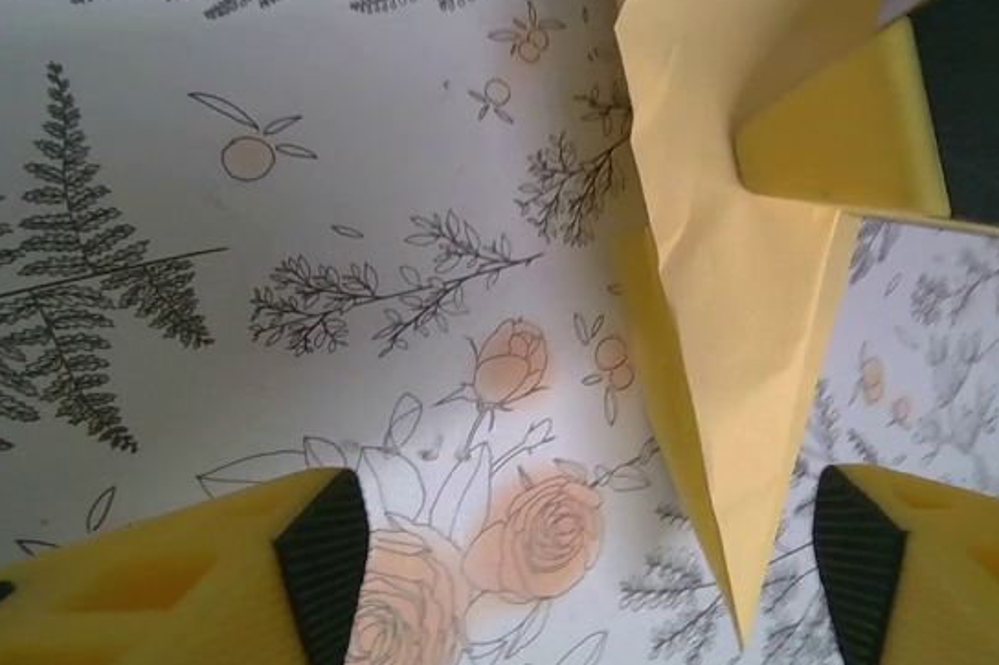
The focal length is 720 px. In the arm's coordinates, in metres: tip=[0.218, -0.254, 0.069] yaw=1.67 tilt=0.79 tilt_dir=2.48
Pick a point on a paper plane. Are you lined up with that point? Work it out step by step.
Paper plane: at (735, 348)
Where the gripper would land if lowered vertically: (423, 435)
Gap right in the image ≈ 0.057 m
Gap up in the image ≈ 0.015 m
Image right, in the arm's axes = (cos(yaw), sin(yaw)) = (cos(1.67), sin(1.67)) = (-0.099, 0.995)
Image up, in the arm's axes = (-sin(yaw), cos(yaw)) = (-0.995, -0.099)
Move = gap right × image right + gap up × image up = 0.057 × (-0.099, 0.995) + 0.015 × (-0.995, -0.099) = (-0.021, 0.055) m
Goal = tip + move = (0.218, -0.254) + (-0.021, 0.055) = (0.197, -0.199) m
Distance to move = √((-0.021)² + 0.055²) = 0.059 m
Lined up (within 0.02 m)? 0.059 ≥ 0.02, so no
